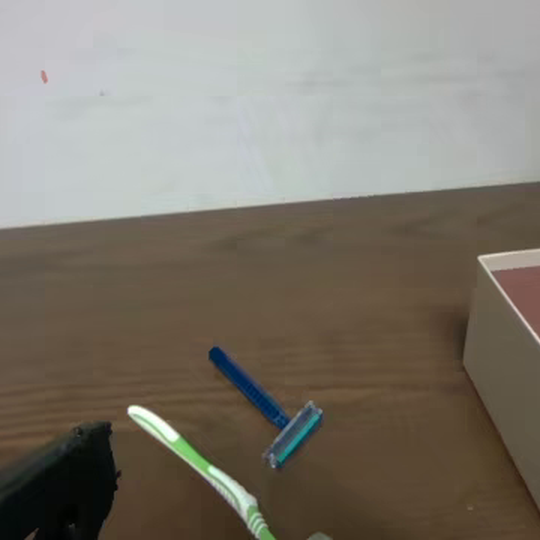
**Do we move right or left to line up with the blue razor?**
Left.

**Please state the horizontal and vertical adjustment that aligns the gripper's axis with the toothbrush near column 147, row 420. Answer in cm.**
12.0 centimetres to the left; 14.8 centimetres down.

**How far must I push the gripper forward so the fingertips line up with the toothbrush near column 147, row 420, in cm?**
16.3 centimetres.

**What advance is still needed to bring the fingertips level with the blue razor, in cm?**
15.7 centimetres.

